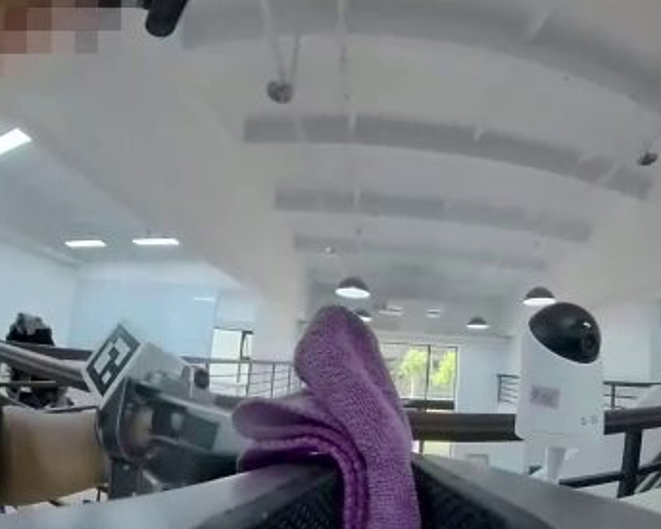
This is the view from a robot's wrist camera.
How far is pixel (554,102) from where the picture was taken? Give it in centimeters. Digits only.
242.5

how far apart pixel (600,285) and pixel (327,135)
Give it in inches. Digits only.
211.5

